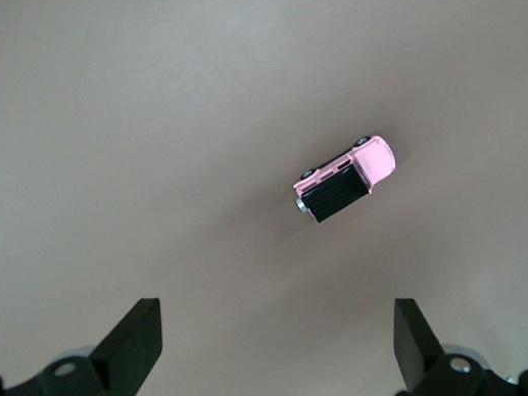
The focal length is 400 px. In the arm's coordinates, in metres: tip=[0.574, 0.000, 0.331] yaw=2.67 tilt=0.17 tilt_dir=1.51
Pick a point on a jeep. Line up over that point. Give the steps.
Jeep: at (343, 180)
Going straight down, the gripper lands at: (275, 139)
Error right in the picture ≈ 0.077 m
Error up in the picture ≈ -0.041 m
Picture right, in the arm's axes = (cos(yaw), sin(yaw)) = (cos(2.67), sin(2.67)) = (-0.891, 0.454)
Picture up, in the arm's axes = (-sin(yaw), cos(yaw)) = (-0.454, -0.891)
Move = error right × picture right + error up × picture up = 0.077 × (-0.891, 0.454) + (-0.041) × (-0.454, -0.891) = (-0.050, 0.071) m
Goal = tip + move = (0.574, 0.000) + (-0.050, 0.071) = (0.524, 0.071) m
Distance to move = √((-0.050)² + 0.071²) = 0.087 m
Lined up before the move (within 0.02 m)? 0.087 ≥ 0.02, so no
